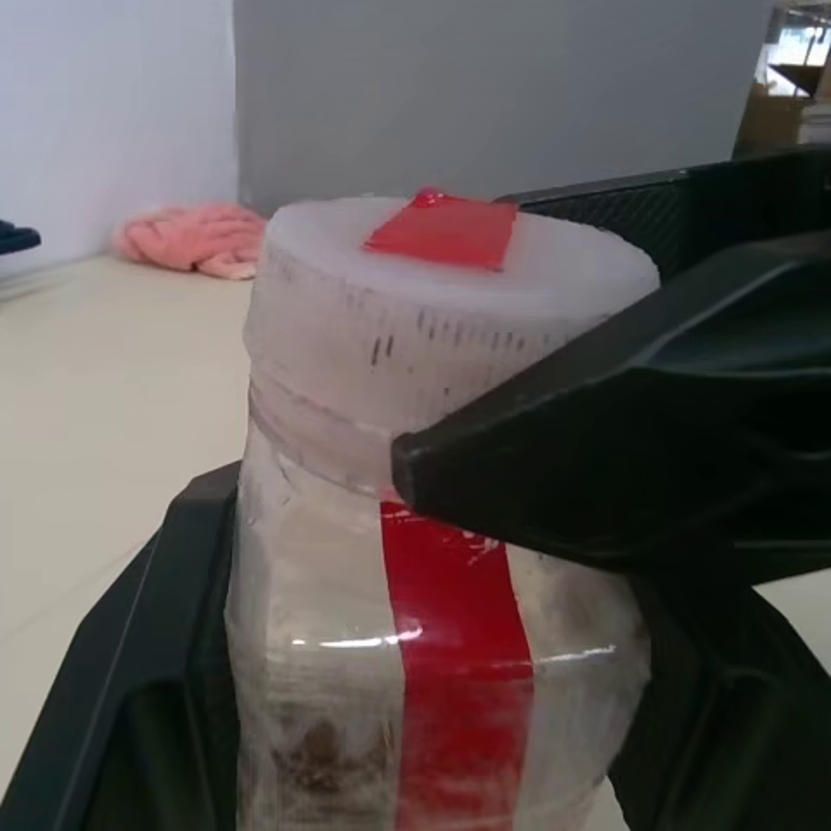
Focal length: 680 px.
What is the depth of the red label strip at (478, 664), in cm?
5.9
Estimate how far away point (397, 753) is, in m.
0.061
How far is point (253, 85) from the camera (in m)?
0.776
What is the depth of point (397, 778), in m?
0.062
